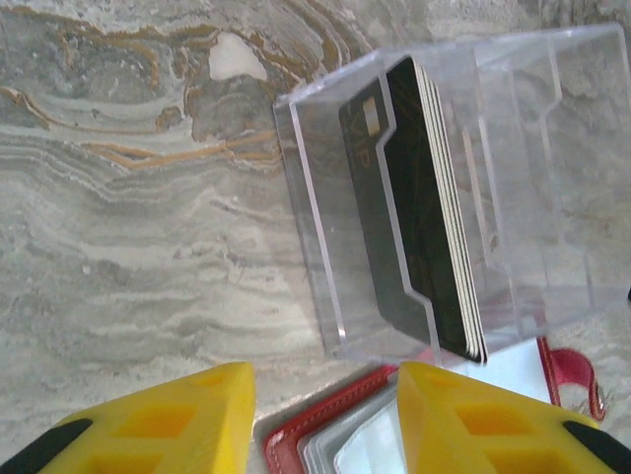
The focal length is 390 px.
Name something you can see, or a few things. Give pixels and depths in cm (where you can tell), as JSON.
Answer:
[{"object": "clear box", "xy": [325, 217]}, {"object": "red wallet", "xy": [307, 429], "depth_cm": 15.1}]

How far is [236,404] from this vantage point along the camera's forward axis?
0.076m

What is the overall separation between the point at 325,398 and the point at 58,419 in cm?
9.2

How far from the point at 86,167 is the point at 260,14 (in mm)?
86

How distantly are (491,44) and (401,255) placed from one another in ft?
0.478

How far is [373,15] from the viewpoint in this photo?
6.73 inches

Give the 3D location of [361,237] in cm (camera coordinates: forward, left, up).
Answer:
(16.5, -1.7, 0.0)

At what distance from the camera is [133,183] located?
0.417 ft

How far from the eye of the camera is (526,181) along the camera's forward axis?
21.3cm

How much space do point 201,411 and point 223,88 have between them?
0.113m

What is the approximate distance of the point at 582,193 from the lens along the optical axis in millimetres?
235

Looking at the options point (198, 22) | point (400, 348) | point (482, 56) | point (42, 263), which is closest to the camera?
point (42, 263)

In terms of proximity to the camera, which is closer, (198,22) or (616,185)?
(198,22)

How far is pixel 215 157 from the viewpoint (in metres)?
0.139

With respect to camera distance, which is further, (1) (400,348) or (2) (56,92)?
(1) (400,348)

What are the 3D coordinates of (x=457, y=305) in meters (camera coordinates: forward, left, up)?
(0.111, -0.040, -0.020)

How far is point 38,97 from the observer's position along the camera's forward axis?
0.116 metres

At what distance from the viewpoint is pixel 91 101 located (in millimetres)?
122
